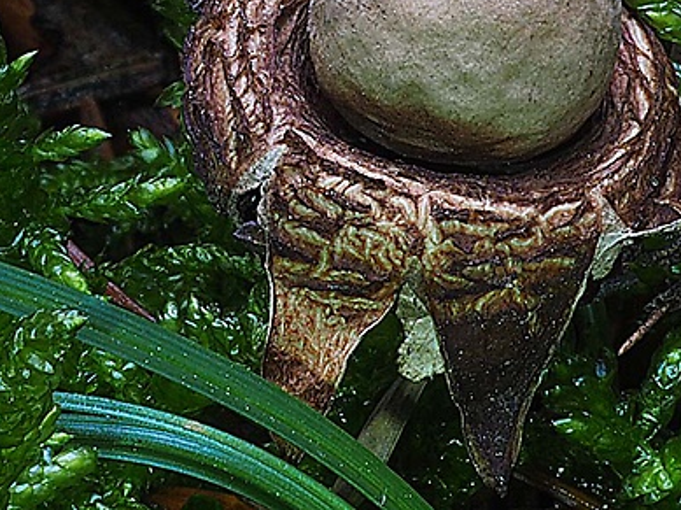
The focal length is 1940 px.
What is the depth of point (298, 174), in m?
0.113
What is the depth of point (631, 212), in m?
0.115
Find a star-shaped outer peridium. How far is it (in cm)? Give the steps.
Location: (415, 209)
Endpoints: (189, 46), (583, 288)
Size in pixels = sqrt((583 - 189)**2 + (288 - 46)**2) = 462 px
Physical size ~ 2.7 cm
Distance = focal length * physical size / size in pixels = 1940 * 2.7 / 462 = 11.3 cm
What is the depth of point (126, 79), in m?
0.163
